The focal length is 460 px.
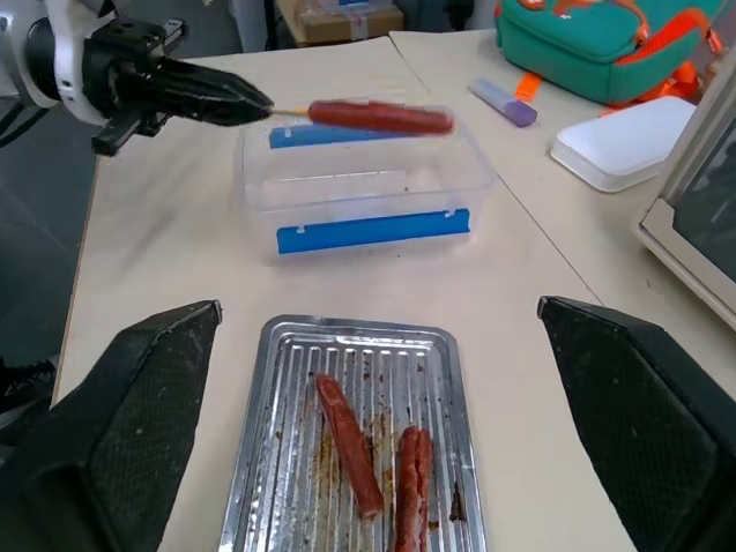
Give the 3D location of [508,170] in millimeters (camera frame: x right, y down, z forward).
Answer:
(147, -111, 479)

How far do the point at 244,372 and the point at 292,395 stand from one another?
3.9cm

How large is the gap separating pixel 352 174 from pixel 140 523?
417 millimetres

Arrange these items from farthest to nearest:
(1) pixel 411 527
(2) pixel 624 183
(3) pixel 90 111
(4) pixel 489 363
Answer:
(2) pixel 624 183
(4) pixel 489 363
(3) pixel 90 111
(1) pixel 411 527

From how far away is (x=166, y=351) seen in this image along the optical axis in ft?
0.244

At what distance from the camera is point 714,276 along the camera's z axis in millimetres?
327

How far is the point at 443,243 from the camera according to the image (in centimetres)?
39.6

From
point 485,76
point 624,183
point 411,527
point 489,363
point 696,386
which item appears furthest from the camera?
point 485,76

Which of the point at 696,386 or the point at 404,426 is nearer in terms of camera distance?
the point at 696,386

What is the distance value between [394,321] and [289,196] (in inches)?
6.72

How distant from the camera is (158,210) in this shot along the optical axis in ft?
1.338

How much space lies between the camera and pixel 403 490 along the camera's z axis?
0.243 meters

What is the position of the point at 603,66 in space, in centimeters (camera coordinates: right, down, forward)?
(28.1, -25.0, 54.3)

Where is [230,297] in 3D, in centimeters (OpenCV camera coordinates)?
(-10.4, 1.6, 34.4)

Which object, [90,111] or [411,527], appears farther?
[90,111]

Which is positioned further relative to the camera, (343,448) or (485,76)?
(485,76)

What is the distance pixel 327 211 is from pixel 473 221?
0.117m

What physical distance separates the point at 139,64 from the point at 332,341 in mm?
206

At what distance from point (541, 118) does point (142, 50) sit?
45.3cm

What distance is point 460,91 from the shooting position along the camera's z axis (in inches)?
23.43

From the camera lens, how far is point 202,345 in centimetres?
9.0

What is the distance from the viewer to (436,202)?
0.345m

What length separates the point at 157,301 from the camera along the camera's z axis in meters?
0.337
